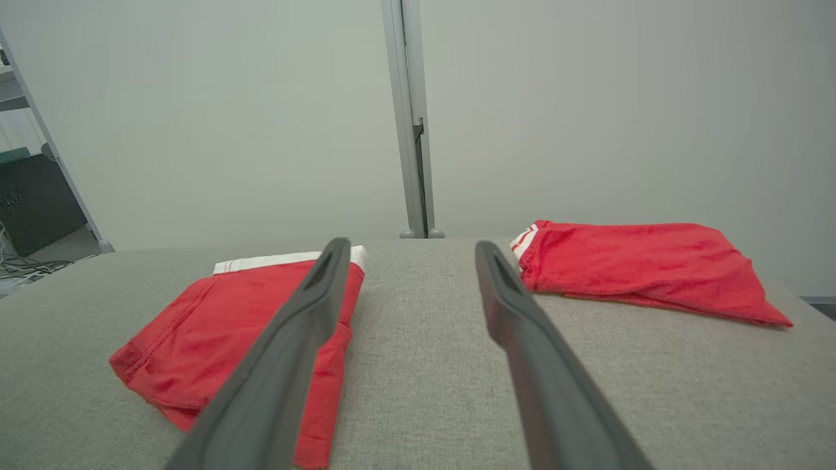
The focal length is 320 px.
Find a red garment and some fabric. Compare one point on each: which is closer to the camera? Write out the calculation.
Red garment: pixel (671, 266), depth ≈ 30.2 cm
Fabric: pixel (715, 386), depth ≈ 21.5 cm
Compare the depths: 21.5 < 30.2
Answer: fabric
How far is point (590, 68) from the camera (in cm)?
58.3
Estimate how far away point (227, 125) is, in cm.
74.0
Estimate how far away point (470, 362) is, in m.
0.25
